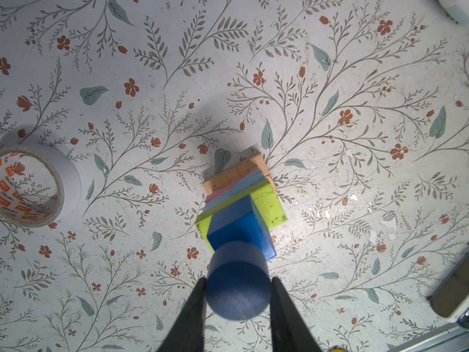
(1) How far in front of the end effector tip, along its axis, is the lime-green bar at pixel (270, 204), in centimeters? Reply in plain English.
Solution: The along-axis distance from the fingertips to the lime-green bar at pixel (270, 204) works out to 5 cm.
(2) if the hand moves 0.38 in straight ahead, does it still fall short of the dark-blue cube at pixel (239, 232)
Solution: yes
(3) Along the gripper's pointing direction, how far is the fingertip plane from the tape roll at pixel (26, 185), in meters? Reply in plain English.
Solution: The forward distance from the fingertips along the tool axis to the tape roll at pixel (26, 185) is 0.16 m.
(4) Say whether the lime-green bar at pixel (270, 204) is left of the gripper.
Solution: no
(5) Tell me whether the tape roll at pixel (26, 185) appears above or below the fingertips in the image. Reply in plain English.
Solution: The tape roll at pixel (26, 185) appears above the fingertips in the image.
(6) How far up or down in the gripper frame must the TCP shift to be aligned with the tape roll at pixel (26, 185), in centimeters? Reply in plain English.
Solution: The TCP, moving up or down in the gripper frame to center on the tape roll at pixel (26, 185), needs to go 3 cm down.
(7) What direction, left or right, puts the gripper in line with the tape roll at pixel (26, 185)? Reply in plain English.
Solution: To grasp the tape roll at pixel (26, 185), the jaws have to slide left.
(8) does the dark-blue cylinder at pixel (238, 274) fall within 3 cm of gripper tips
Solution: yes
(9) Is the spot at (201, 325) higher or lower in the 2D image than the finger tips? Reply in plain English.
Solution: The spot at (201, 325) is lower in the 2D image.
